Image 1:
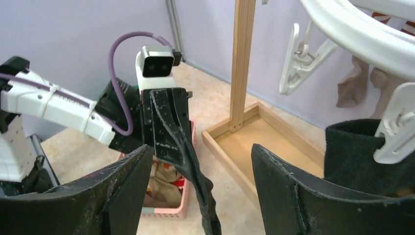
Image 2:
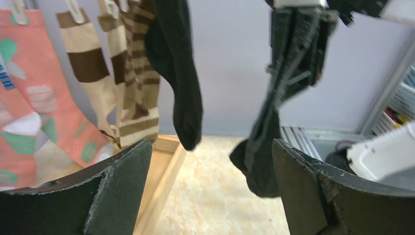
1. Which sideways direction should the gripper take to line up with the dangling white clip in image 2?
left
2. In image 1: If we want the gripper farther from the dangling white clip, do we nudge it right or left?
left
